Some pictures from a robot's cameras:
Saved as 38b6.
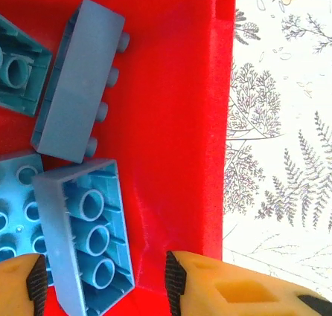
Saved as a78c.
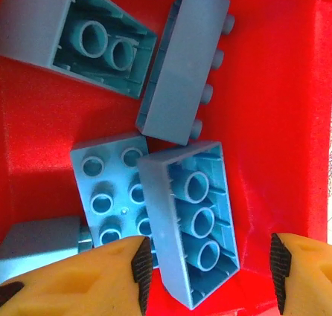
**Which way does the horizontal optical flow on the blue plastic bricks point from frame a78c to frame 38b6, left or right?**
left

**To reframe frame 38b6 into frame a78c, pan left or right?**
left

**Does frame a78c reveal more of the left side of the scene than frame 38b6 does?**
yes

